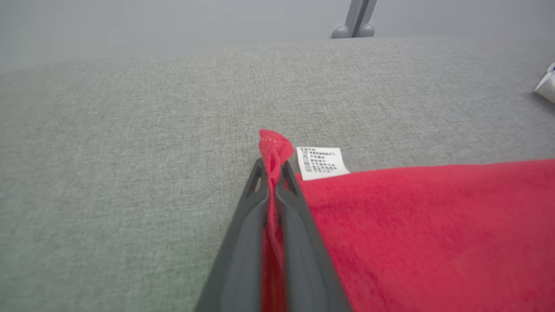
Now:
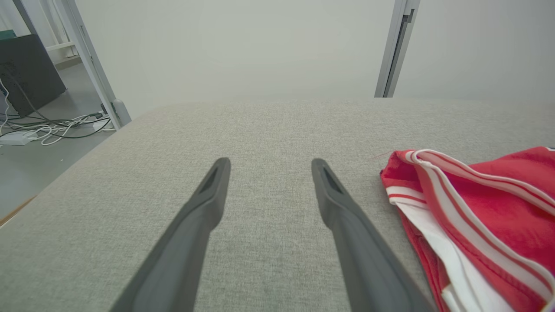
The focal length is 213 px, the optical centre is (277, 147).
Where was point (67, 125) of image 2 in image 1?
out of view
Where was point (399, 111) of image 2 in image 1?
[445, 85]
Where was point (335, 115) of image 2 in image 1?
[326, 110]
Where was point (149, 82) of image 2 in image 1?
out of view
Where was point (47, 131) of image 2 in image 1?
out of view
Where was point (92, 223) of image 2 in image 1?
out of view
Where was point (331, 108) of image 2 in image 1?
[310, 81]
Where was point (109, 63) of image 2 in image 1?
out of view
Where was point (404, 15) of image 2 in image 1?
out of view
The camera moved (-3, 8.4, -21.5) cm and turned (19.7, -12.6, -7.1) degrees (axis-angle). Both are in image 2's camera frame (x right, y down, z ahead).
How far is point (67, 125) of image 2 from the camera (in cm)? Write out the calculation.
Same point in image 1: out of view, so can't triangulate
Depth by eye ≈ 120.7 cm
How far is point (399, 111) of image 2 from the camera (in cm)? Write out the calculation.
Same point in image 1: (445, 85)
Lens distortion: small
With the camera's turn undone = (445, 85) rotated by (-19.7, 12.6, 7.1) degrees = (535, 183)
Parallax in x = 535 - 399 = 136 px
Pixels from centre = 535 - 277 = 258 px
Depth = (focal length * move right - pixels from centre * move ahead) / parallax = (213 * (-3) - 258 * (-21.5)) / 136 = (-639 - (-5547)) / 136 = 4908 / 136 = 36.1 cm
